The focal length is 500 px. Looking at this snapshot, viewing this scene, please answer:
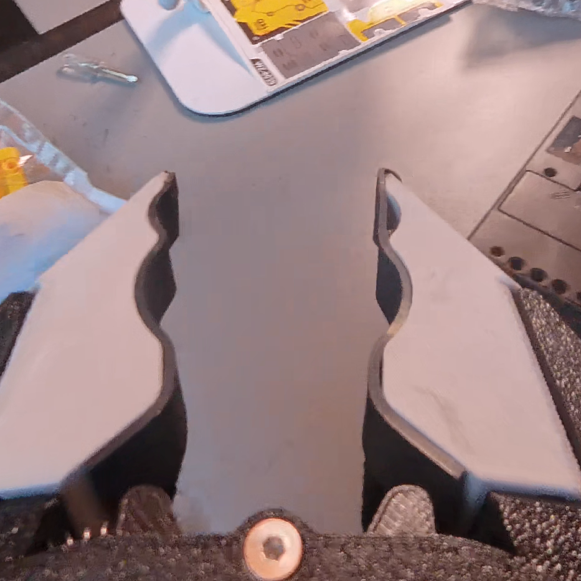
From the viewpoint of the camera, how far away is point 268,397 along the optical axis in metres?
0.202

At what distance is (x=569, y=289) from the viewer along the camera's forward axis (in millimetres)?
178

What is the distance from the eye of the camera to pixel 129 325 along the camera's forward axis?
0.282 feet

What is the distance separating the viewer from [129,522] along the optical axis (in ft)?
0.201

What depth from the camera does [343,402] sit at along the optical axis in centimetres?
19.7

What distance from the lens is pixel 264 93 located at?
27.4 cm

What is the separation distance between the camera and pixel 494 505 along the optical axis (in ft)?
0.215

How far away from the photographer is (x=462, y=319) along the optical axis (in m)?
0.089

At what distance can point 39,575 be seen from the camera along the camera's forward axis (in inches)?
2.11
